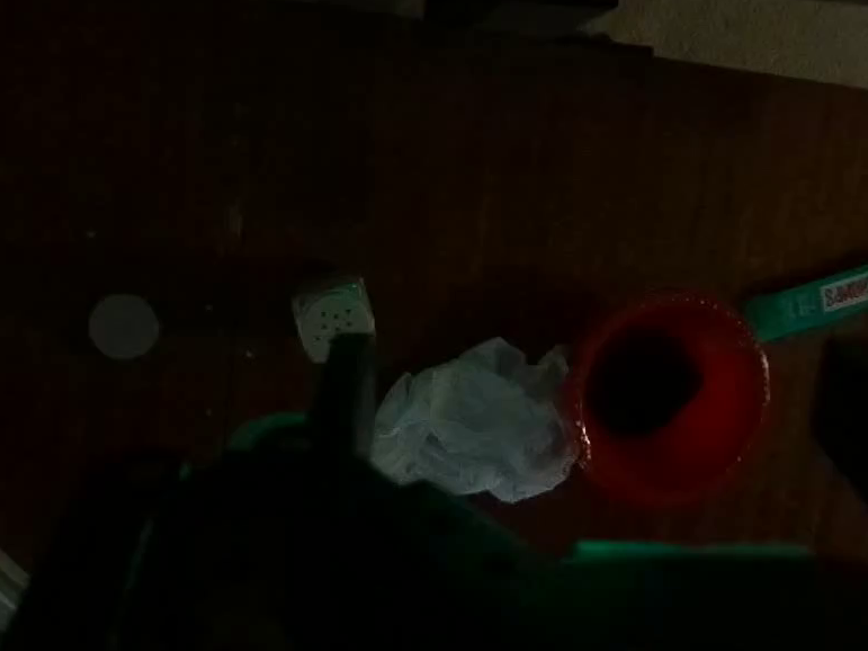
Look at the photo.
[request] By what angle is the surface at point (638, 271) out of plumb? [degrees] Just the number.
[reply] 90
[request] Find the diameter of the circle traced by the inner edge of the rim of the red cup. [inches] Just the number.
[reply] 5
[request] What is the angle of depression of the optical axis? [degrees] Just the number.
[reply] 76
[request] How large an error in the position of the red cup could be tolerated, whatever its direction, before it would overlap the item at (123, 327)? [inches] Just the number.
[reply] 11
